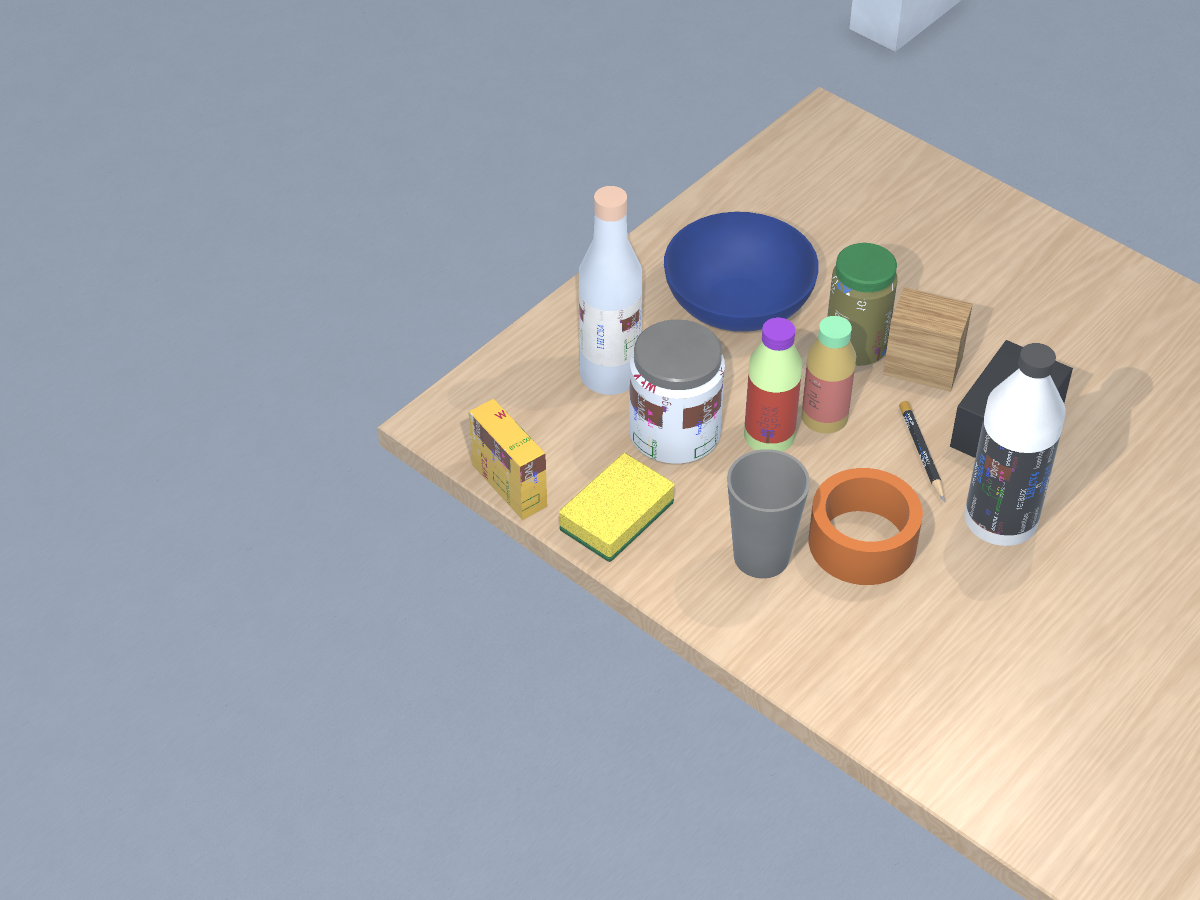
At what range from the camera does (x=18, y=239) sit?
3295mm

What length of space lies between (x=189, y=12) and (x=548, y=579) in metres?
1.484

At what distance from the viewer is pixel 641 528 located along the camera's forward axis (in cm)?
187.1

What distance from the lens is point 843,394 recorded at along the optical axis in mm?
1922

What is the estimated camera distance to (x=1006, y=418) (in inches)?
69.08

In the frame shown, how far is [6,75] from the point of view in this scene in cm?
358.1

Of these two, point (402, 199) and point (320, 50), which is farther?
point (320, 50)

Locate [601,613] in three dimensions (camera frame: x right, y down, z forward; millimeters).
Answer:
(2, 225, 2785)

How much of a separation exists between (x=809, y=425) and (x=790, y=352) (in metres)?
0.125

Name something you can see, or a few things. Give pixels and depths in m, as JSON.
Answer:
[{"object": "jar", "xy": [676, 391], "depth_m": 1.856}]

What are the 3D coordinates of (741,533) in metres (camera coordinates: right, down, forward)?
(0.126, 0.074, 1.796)

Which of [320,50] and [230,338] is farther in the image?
[320,50]

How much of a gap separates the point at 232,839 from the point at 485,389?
854mm

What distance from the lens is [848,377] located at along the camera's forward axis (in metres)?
1.908

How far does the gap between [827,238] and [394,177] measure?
140.2 centimetres

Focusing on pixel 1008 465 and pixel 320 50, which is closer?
pixel 1008 465

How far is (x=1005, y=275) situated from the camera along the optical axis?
6.907ft

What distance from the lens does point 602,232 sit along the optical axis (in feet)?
6.088
